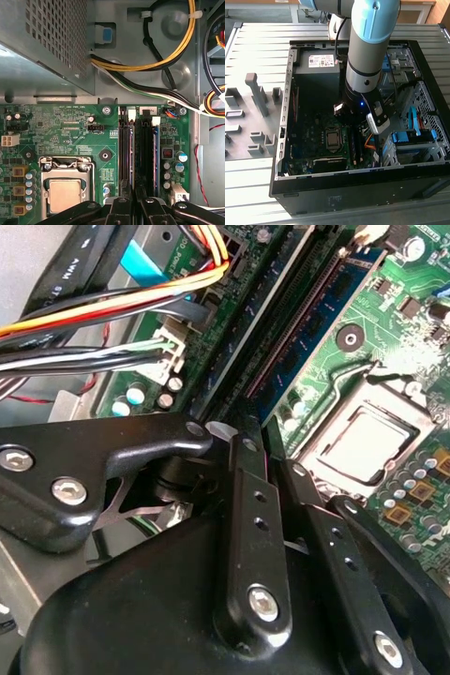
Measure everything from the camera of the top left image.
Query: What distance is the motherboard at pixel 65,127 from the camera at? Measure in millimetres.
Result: ~181 mm
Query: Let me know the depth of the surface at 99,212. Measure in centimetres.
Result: ~9.2 cm
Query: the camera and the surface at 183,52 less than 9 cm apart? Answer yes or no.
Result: no
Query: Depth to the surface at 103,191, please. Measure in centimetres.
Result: ~17.6 cm
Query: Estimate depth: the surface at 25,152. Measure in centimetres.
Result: ~18.3 cm
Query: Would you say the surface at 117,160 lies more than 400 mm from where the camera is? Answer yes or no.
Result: no
